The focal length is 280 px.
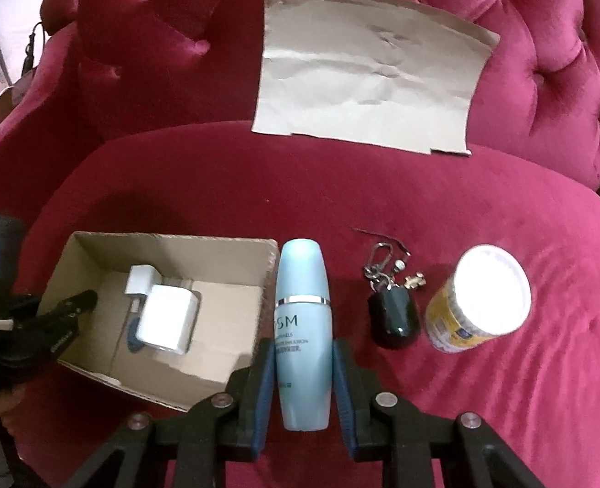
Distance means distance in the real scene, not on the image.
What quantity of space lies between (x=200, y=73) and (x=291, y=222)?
1.038ft

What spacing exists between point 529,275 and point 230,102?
1.593ft

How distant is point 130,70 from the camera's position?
1.223 feet

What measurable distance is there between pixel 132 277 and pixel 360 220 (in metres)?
0.229

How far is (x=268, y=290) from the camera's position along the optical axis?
0.567 ft

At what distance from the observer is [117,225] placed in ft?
0.996

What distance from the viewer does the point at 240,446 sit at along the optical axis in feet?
0.192

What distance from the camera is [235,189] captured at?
12.50 inches

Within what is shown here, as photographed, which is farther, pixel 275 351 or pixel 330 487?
pixel 330 487

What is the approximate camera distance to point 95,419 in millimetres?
173

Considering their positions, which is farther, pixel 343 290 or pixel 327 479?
pixel 343 290

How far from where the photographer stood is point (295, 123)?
14.67 inches

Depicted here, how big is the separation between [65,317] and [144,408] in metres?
0.103

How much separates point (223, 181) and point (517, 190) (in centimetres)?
39.7

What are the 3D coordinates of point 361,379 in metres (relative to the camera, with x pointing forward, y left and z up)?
(0.085, -0.021, -0.045)

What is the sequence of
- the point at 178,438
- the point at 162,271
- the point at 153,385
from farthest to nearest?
1. the point at 162,271
2. the point at 153,385
3. the point at 178,438

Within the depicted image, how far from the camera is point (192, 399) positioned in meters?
0.188

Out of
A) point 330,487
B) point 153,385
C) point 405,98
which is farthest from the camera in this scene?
point 405,98

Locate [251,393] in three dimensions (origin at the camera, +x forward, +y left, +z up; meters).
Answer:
(0.078, 0.016, -0.047)

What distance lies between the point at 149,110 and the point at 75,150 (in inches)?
7.21

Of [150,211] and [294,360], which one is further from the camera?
[150,211]

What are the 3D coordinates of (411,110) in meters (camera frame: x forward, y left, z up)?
(0.353, -0.158, 0.197)

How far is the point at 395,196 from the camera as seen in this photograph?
299mm
